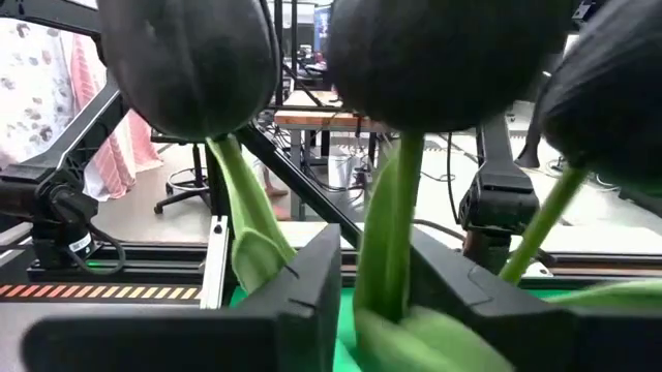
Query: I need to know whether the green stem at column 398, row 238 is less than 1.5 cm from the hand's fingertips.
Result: No.
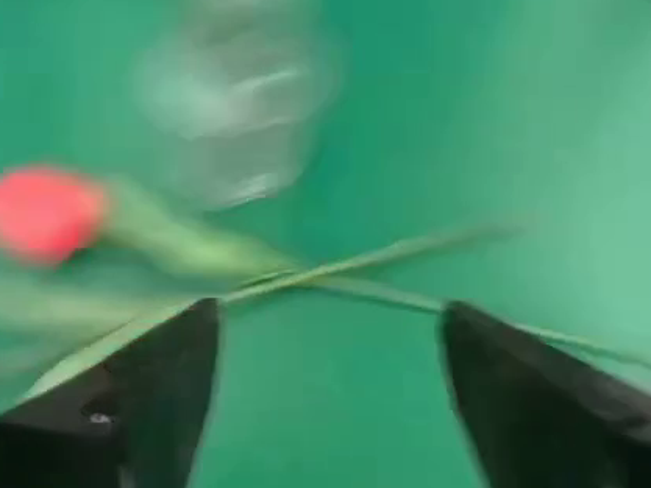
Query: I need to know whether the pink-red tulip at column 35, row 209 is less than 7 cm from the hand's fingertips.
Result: No.
